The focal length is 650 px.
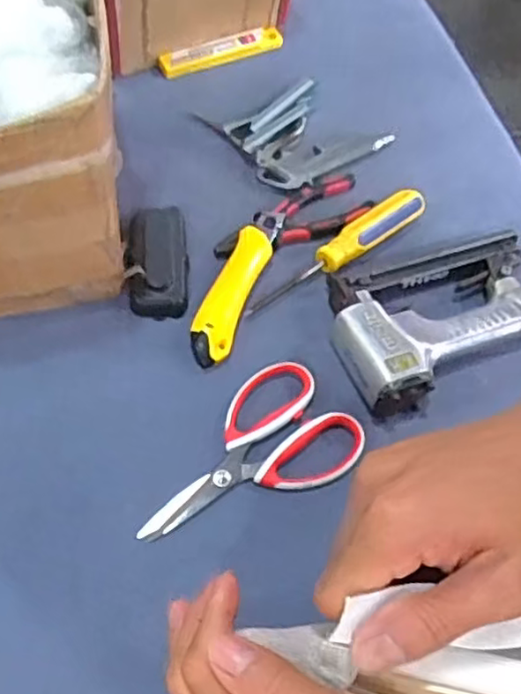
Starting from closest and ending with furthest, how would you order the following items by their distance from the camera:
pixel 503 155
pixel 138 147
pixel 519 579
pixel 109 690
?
pixel 519 579 → pixel 109 690 → pixel 138 147 → pixel 503 155

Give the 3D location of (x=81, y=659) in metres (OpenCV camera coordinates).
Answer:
(-0.128, 0.225, 0.421)

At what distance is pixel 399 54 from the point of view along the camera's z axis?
79.8 cm

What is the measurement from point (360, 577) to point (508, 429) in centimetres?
8.1

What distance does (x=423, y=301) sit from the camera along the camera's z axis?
61.5 centimetres

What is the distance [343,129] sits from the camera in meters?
0.705

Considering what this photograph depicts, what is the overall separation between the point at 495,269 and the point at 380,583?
0.449 meters

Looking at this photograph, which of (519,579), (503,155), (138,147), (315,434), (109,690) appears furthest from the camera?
(503,155)

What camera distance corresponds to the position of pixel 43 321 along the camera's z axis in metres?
0.550

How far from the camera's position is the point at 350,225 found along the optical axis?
63.0 centimetres

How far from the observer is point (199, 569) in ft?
1.529

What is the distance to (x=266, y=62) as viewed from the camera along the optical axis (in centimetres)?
76.5

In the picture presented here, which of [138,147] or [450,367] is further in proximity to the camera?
[138,147]

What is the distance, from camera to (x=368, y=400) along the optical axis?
53.7 centimetres

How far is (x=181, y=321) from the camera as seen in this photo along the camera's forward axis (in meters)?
0.576

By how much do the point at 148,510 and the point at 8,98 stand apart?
301mm

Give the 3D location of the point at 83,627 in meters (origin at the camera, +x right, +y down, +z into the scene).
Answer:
(-0.130, 0.207, 0.434)

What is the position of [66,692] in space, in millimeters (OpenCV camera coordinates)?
(-136, 244, 407)

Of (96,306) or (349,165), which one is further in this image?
(349,165)

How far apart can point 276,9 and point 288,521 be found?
0.554 m

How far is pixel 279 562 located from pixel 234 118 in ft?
1.465

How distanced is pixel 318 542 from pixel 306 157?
1.254 ft

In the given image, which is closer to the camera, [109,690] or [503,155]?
[109,690]
